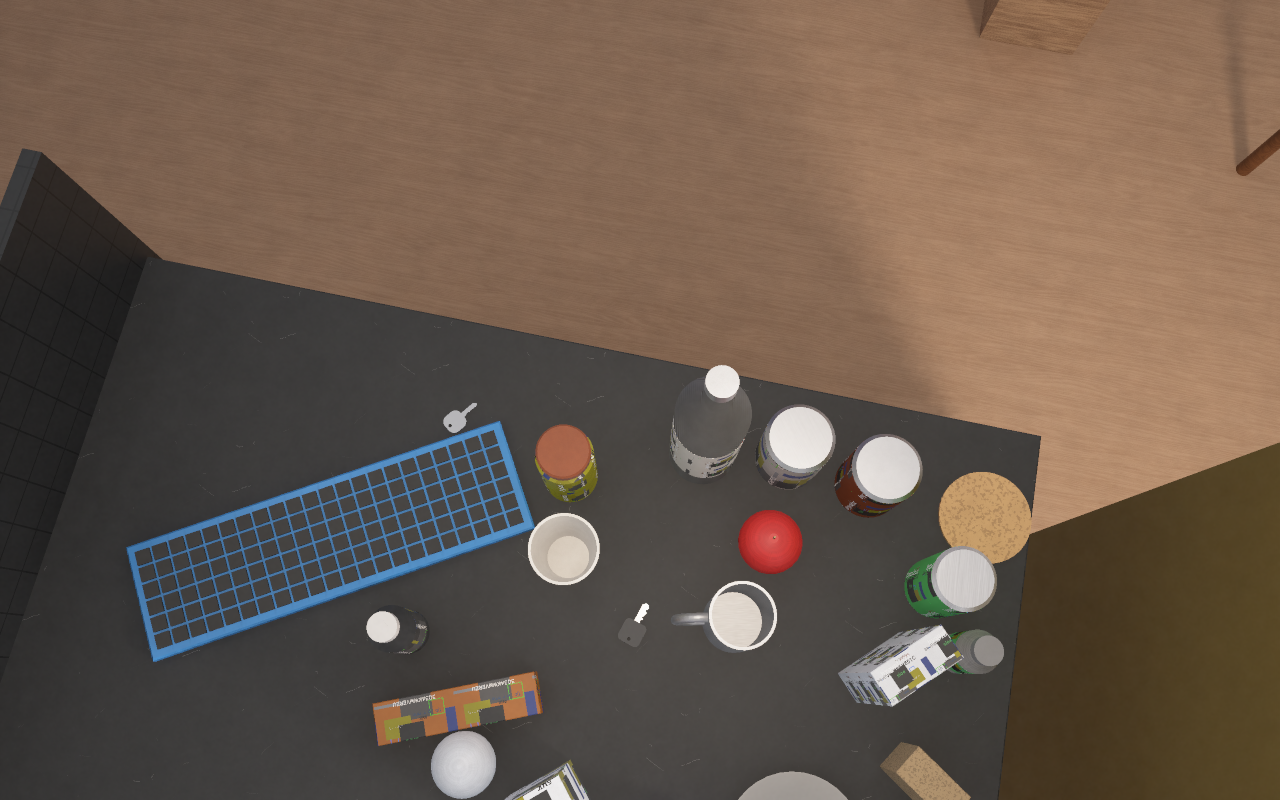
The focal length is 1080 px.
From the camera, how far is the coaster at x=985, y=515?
4.0 ft

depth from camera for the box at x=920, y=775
3.5 ft

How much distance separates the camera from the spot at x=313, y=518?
3.9 ft

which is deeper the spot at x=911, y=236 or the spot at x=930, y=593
the spot at x=911, y=236

